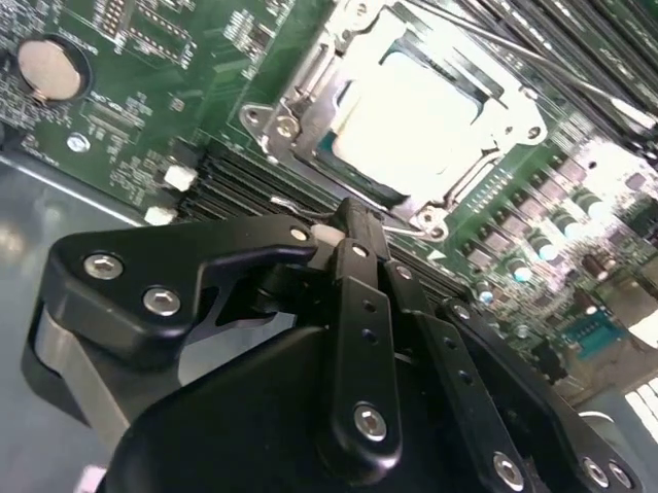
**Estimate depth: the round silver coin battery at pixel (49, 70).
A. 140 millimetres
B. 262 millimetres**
A.

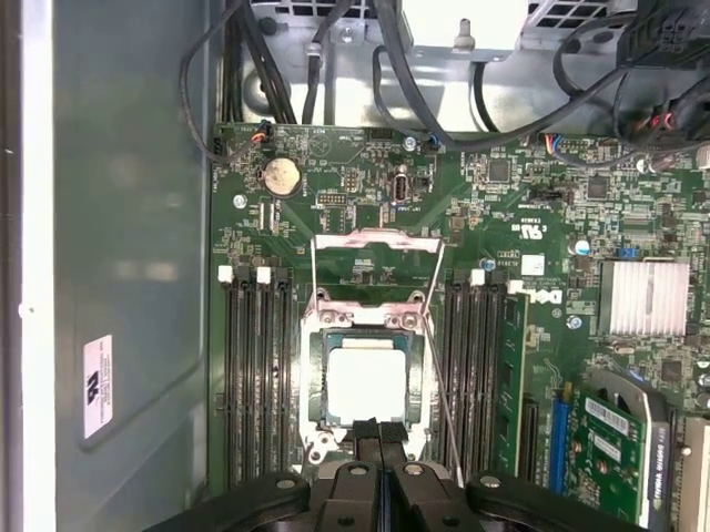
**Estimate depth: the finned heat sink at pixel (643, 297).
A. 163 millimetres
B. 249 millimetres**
B.

